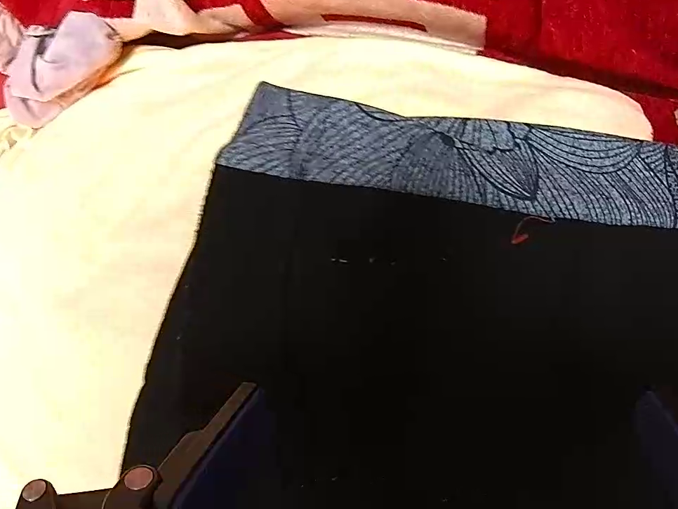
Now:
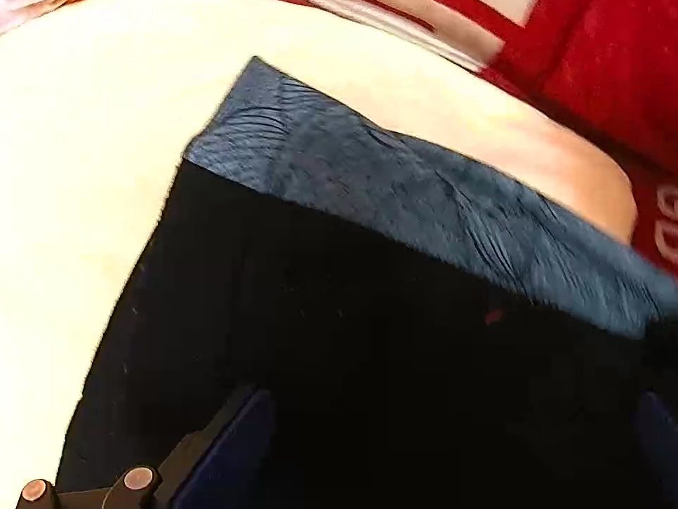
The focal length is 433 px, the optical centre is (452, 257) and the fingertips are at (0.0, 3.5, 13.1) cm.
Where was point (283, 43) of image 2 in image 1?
[294, 70]
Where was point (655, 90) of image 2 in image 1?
[636, 16]
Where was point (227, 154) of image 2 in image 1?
[252, 153]
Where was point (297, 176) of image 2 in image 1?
[315, 160]
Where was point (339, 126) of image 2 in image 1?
[343, 116]
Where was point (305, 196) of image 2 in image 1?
[325, 173]
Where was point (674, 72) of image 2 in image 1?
out of view
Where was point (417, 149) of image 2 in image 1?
[416, 118]
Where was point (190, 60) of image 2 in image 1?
[214, 102]
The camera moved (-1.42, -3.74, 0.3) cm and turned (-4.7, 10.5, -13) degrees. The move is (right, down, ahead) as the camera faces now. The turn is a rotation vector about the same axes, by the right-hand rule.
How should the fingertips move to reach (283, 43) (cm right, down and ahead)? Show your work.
In image 1: (294, 70)
Lens distortion: large, but it has little effect on this depth
Corrected for the turn = (294, 70) rotated by (4.7, -10.5, 13) degrees = (246, -36)
Disparity in y = -36 - 43 = -79 px
Pixels from centre = -36 - 257 = -293 px
Depth = (focal length × move down - pixels from centre × move ahead) / disparity = (433 × (-3.74) - (-293) × 0.3) / (-79) = (-1619.42 - (-87.9)) / (-79) = -1531.52 / (-79) = 19.4 cm
Right of the camera ≈ -8.8 cm
Down from the camera ≈ -11.2 cm
Offset = (right, down, depth) - fingertips = (-8.8, -11.2, 19.4) - (0.0, 3.5, 13.1) = (-8.8, -14.7, 6.3) cm
Is that point where the fingertips would close? no
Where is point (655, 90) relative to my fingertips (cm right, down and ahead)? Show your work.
In image 1: (636, 16)
Lens distortion: too large to triangulate
Depth ≈ 19.6 cm
Right of the camera ≈ 10.6 cm
Down from the camera ≈ -8.8 cm
Offset = (right, down, depth) - fingertips = (10.6, -8.8, 19.6) - (0.0, 3.5, 13.1) = (10.6, -12.3, 6.5) cm
Is that point where the fingertips would close? no
